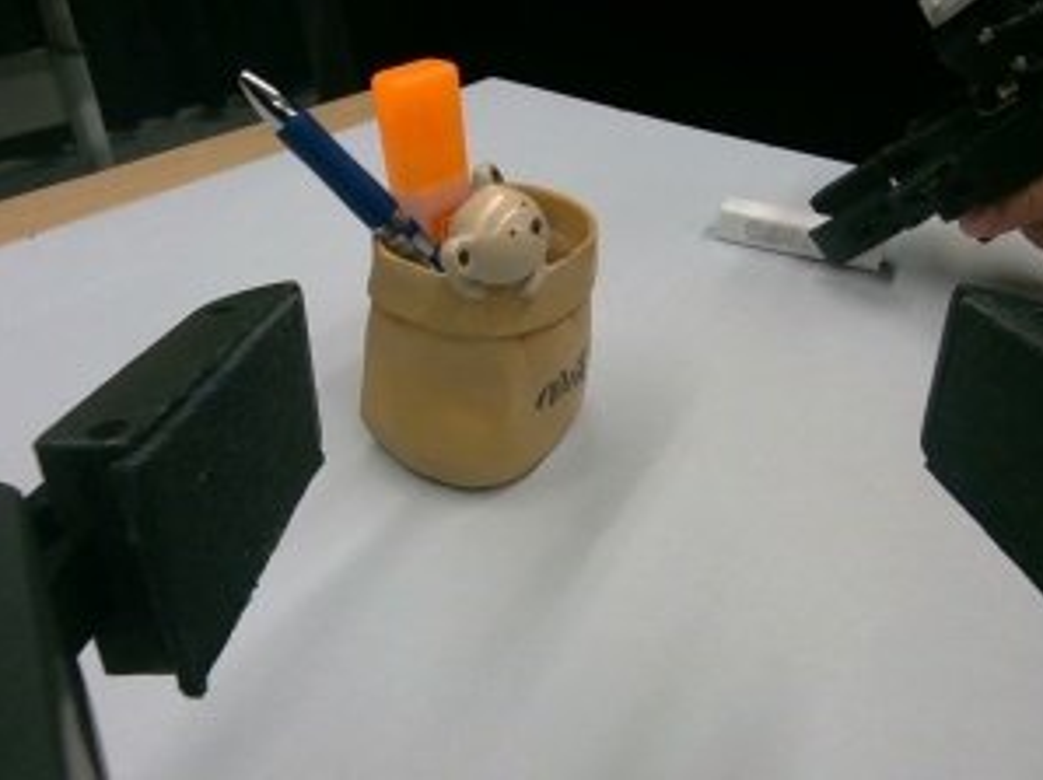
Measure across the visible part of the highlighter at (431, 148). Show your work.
Actual span ≈ 2.4 cm
Edge pixels: (387, 157), (463, 143)
Span in the image = √((463 − 387)² + (157 − 143)²) = 77 px
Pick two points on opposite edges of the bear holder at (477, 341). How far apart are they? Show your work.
Actual span ≈ 7.2 cm
Edge pixels: (369, 326), (589, 342)
Span in the image = √((589 − 369)² + (342 − 326)²) = 221 px
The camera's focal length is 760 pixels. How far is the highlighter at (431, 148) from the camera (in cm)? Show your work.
Distance from the camera = focal length × actual span ÷ span in the image = 760 × 2.4 ÷ 77 = 23.7 cm
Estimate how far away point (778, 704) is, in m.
0.200
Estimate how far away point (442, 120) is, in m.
0.232
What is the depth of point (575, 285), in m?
0.238
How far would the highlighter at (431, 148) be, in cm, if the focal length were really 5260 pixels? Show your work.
Distance from the camera = focal length × actual span ÷ span in the image = 5260 × 2.4 ÷ 77 = 163.9 cm
